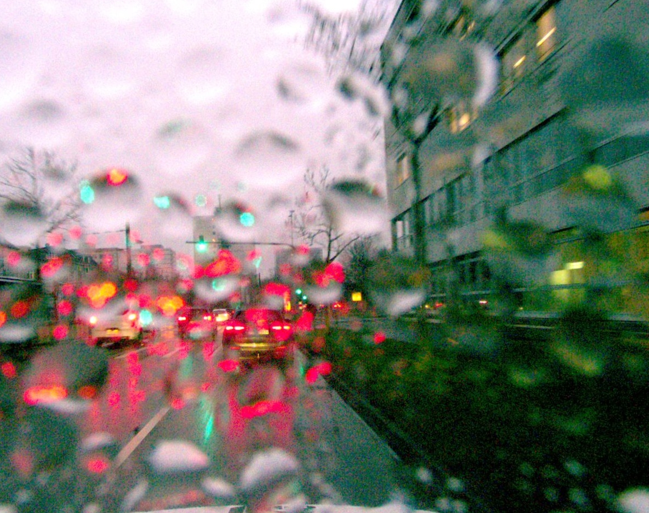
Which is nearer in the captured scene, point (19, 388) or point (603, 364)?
point (603, 364)

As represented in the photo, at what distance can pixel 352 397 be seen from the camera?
8.81 metres

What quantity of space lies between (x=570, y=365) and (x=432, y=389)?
7.82 ft

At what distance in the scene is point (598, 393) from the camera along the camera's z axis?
606cm

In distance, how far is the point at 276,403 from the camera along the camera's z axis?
1265cm

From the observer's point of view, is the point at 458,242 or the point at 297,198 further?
the point at 458,242

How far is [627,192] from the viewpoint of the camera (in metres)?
14.8

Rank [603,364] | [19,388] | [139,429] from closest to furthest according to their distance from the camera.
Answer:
[139,429], [603,364], [19,388]

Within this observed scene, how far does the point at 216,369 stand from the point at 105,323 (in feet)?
34.3

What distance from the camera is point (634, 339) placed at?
12.2m

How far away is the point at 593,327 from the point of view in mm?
15850

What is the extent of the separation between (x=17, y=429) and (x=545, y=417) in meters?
6.34

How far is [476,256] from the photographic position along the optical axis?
25079mm

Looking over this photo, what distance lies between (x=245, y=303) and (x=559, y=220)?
10.5 m

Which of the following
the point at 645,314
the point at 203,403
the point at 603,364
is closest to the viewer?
the point at 603,364

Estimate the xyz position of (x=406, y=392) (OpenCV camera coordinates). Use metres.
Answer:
(1.14, 1.97, 7.85)

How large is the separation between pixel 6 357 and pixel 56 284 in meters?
7.80

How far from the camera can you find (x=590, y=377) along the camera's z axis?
7061mm

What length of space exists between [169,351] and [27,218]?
31.9 feet

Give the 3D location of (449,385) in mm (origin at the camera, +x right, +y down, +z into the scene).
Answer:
(1743, 1845, 7836)

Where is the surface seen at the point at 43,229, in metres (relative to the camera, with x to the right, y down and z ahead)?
(-11.62, -1.11, 21.01)

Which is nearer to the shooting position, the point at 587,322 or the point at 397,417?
the point at 397,417

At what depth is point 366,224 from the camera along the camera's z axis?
70.2ft
